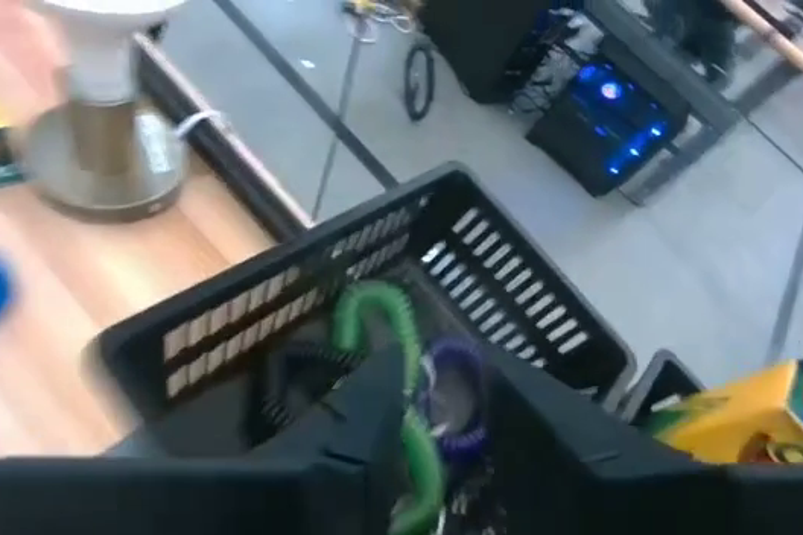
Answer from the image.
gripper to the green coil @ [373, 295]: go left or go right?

left

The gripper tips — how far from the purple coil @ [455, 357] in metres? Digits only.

0.110

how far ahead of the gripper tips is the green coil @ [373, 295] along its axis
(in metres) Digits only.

0.091

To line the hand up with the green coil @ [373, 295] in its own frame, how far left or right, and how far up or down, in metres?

0.024 left, 0.023 down

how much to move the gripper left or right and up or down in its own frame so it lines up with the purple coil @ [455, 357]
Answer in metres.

0.012 right, 0.054 down

